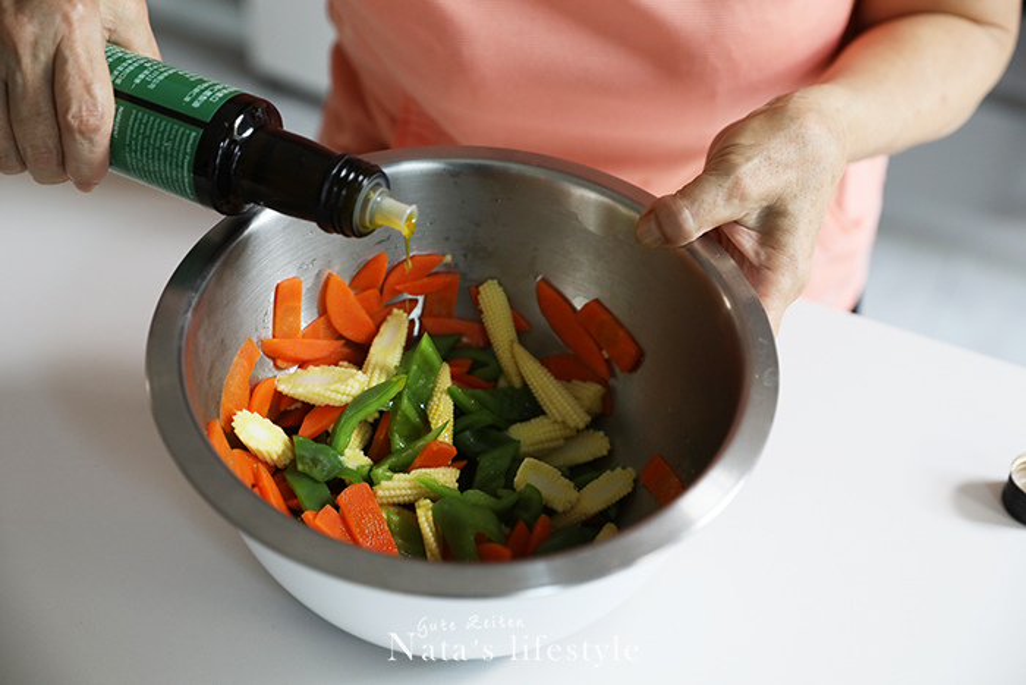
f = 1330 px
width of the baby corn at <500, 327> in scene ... 0.013 m
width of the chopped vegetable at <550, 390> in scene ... 0.012 m
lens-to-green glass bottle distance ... 0.524 m
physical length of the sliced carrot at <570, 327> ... 0.055 m
